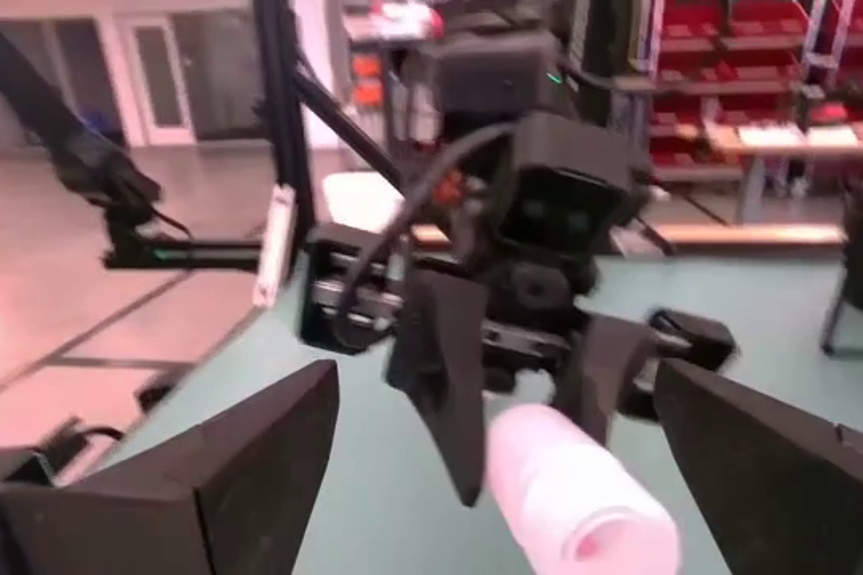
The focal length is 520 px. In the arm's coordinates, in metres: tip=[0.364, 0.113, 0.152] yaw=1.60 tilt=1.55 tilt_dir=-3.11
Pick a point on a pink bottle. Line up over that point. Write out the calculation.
Pink bottle: pixel (592, 526)
Where the gripper would land: (499, 514)
Gap right in the image: about 0.017 m
Gap up in the image: about -0.016 m
Image right, in the arm's axes = (cos(yaw), sin(yaw)) = (cos(1.60), sin(1.60)) = (-0.029, 1.000)
Image up, in the arm's axes = (-sin(yaw), cos(yaw)) = (-1.000, -0.029)
Move = gap right * image right + gap up * image up = 0.017 * (-0.029, 1.000) + (-0.016) * (-1.000, -0.029) = (0.016, 0.017) m
Target = tip + move = (0.364, 0.113) + (0.016, 0.017) = (0.380, 0.130) m
Distance to move = sqrt(0.016^2 + 0.017^2) = 0.023 m
Lined up before the move (within 0.02 m)? 0.023 >= 0.02, so no
